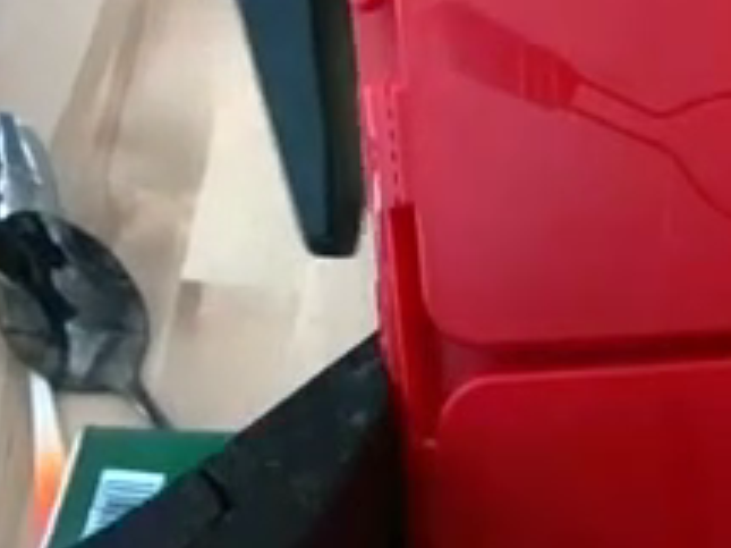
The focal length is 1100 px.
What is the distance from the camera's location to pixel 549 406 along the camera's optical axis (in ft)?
0.279

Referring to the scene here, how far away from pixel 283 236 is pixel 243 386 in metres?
0.061

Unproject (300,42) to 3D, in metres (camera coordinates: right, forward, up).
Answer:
(-0.008, 0.148, 0.031)

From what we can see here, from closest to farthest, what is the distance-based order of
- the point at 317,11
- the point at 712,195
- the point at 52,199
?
the point at 712,195 → the point at 317,11 → the point at 52,199

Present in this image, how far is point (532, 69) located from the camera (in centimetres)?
8.2

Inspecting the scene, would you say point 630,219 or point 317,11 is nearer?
point 630,219

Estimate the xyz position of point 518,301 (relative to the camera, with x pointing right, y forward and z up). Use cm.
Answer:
(1.2, 8.5, -0.2)

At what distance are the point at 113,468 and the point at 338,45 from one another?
23.4 cm

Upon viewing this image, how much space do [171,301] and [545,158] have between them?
1.140 feet

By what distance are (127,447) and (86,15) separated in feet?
0.675

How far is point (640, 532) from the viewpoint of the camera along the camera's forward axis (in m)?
0.084

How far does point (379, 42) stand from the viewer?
0.088 metres

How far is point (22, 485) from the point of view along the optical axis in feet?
1.282

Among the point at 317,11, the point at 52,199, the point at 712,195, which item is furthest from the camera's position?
the point at 52,199

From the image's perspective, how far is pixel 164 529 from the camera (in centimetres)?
7.1

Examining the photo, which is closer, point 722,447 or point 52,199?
point 722,447

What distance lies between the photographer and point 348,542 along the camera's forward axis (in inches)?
3.19

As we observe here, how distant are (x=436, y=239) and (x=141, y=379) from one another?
0.333m

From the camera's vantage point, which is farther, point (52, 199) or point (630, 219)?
point (52, 199)

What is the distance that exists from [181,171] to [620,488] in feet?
1.238

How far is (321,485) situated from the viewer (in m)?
0.076

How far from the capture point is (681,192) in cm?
8.0

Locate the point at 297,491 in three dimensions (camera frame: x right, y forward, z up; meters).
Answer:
(-0.004, 0.075, -0.014)
